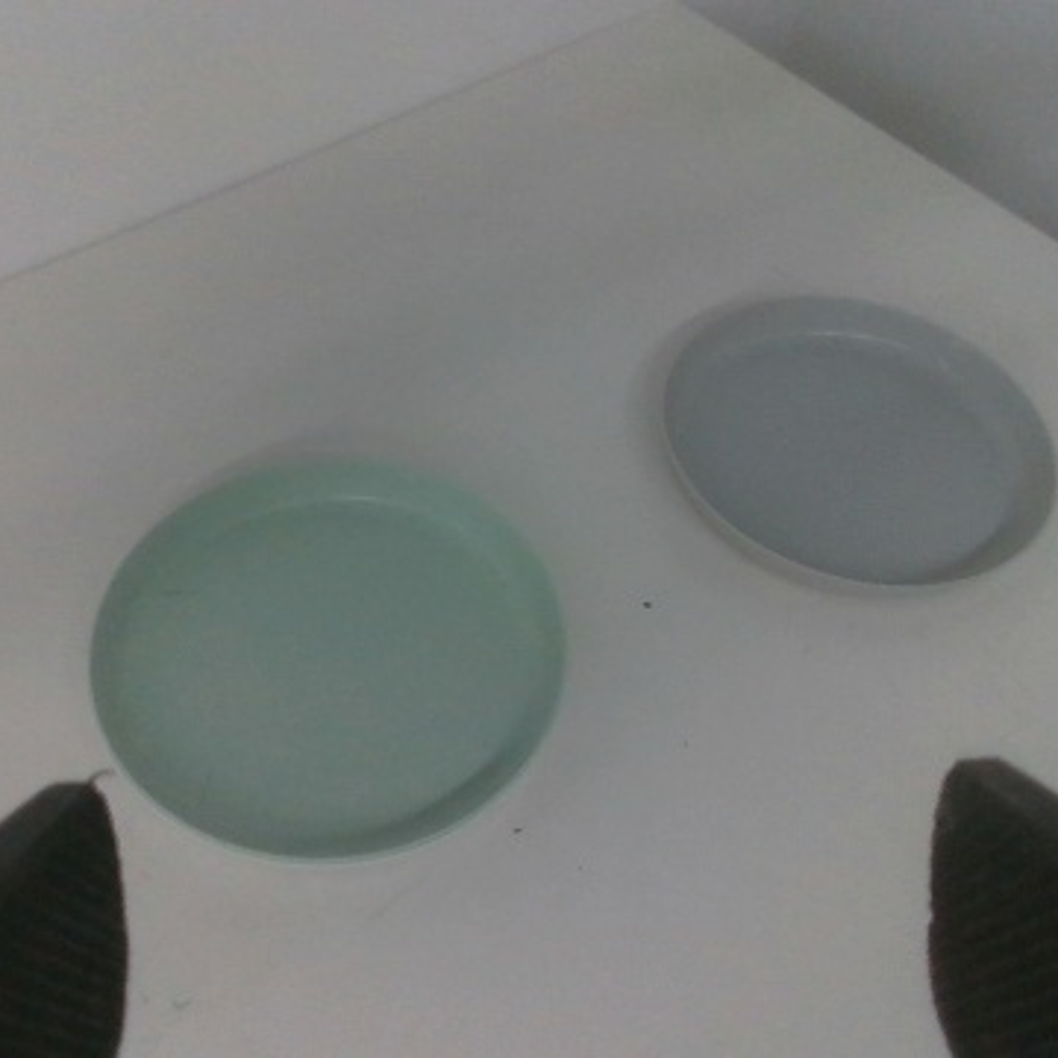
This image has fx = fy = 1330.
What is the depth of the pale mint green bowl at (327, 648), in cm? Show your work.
True size ≈ 19.2 cm
Edge pixels: (92, 659), (562, 659)
Size in the image = 562 - 92 = 470 px
Distance = focal length · true size / size in the image = 1330 · 19.2 / 470 = 54.3 cm
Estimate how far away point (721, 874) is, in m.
0.508
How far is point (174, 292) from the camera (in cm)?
70.9
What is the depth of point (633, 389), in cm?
67.7
